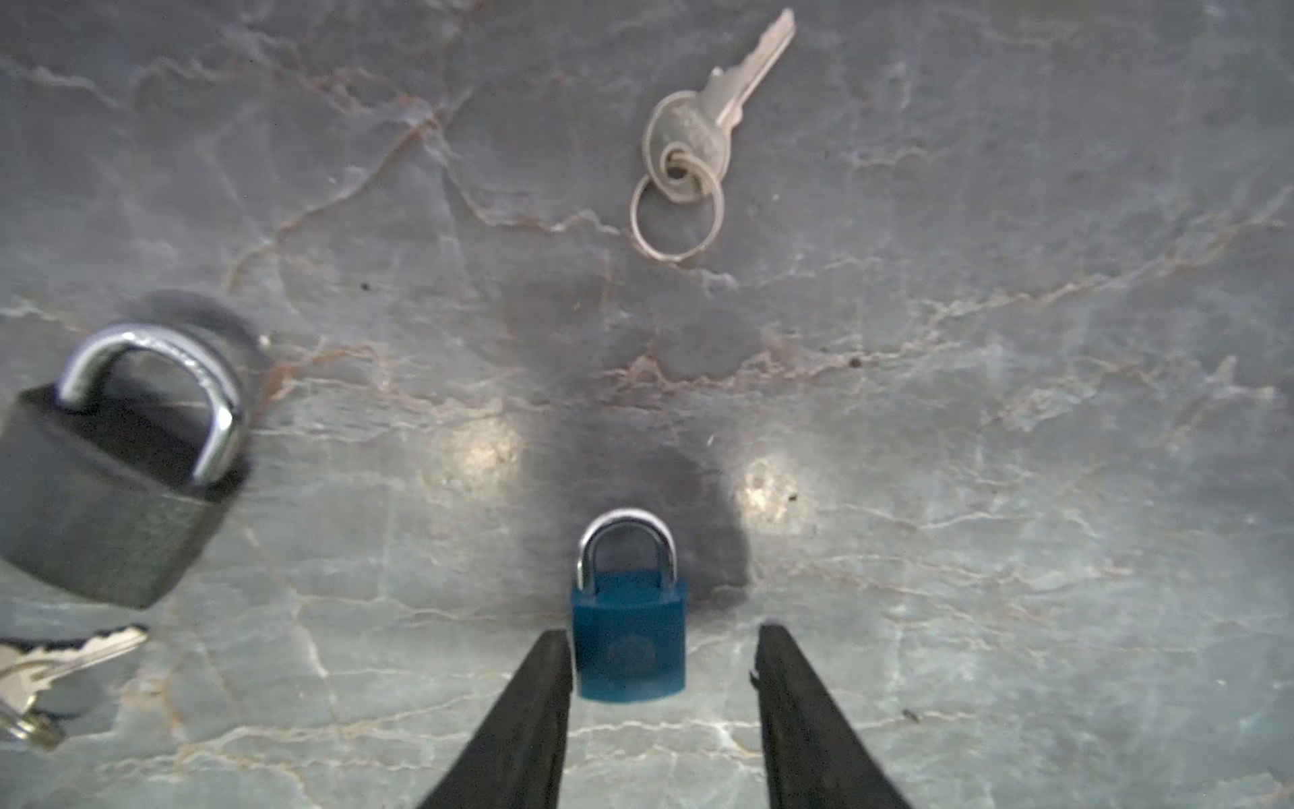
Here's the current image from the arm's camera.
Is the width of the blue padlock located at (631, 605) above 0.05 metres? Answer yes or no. no
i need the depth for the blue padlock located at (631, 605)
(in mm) 94 millimetres
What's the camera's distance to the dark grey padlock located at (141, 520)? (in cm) 8.0 centimetres
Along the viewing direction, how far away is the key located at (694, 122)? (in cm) 7.7 centimetres
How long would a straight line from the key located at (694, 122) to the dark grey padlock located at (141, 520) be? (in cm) 11.6 centimetres
